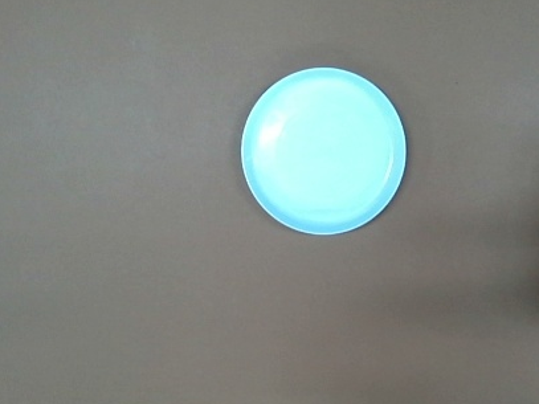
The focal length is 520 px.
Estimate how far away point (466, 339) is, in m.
0.639
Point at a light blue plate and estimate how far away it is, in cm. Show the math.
Location: (323, 135)
Edge pixels: (323, 68), (323, 233)
Size in the image = 233 - 68 = 165 px
Actual size ≈ 18.6 cm
Depth = focal length × actual size / size in the image = 520 × 18.6 / 165 = 58.6 cm
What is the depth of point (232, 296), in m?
0.629
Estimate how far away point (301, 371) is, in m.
0.645
